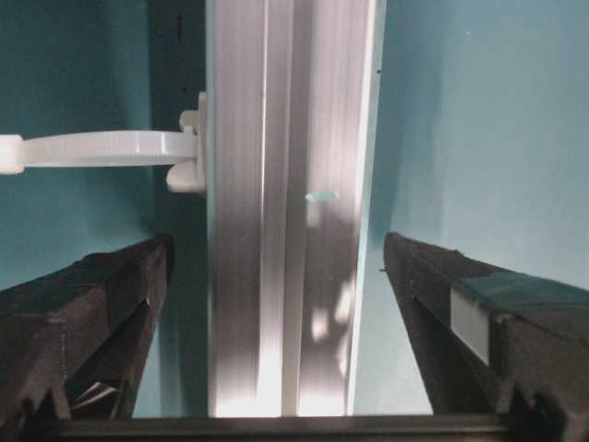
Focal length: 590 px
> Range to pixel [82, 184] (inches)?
6.6 in.
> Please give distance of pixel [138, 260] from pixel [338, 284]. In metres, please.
0.044 m.
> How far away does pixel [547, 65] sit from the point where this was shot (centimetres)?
15.9 cm.
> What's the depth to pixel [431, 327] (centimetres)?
13.3 cm.
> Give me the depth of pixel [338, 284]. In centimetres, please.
11.8 cm.
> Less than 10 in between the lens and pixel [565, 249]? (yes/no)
Yes.
